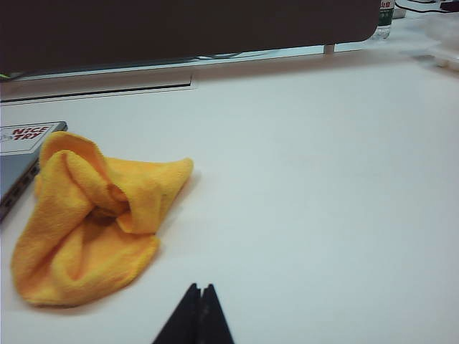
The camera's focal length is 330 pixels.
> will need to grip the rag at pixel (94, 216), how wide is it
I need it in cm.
around 10.4cm
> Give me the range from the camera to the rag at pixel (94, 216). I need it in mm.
around 306mm
